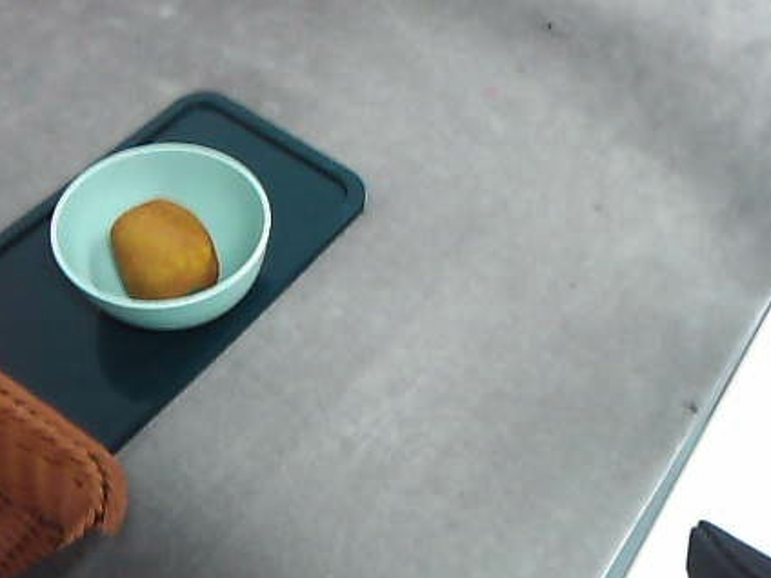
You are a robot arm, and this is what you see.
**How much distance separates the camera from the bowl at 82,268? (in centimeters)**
48.4 centimeters

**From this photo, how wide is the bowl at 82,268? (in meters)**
0.121 meters

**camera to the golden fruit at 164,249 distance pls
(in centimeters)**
47.2 centimeters

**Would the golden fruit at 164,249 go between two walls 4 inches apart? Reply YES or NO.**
YES

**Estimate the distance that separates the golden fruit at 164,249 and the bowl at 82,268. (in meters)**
0.053 meters

